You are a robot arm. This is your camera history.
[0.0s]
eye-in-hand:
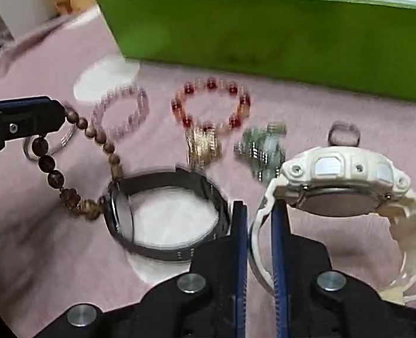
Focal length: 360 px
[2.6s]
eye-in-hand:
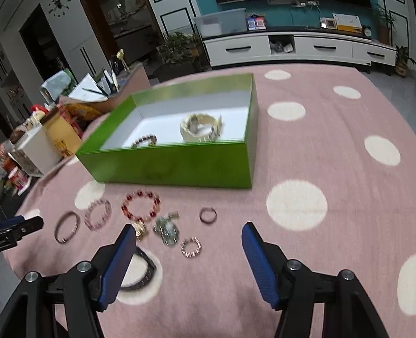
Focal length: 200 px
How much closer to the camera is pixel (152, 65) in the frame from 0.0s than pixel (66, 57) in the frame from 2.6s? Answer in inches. 72.1 inches
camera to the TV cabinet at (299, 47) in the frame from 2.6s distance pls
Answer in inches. 55.9 inches
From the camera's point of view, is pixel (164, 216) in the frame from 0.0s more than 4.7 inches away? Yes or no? yes
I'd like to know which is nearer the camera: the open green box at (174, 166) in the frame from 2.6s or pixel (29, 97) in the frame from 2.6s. the open green box at (174, 166) in the frame from 2.6s
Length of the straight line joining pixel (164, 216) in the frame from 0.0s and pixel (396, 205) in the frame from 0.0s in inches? 5.4 inches
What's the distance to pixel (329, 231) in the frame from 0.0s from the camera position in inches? 7.0 inches
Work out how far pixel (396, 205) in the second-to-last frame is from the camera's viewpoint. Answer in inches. 4.4 inches
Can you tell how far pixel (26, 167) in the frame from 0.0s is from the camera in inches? 11.2 inches
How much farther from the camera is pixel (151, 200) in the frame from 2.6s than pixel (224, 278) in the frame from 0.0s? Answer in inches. 7.1 inches
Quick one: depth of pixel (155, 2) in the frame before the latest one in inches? 10.0 inches
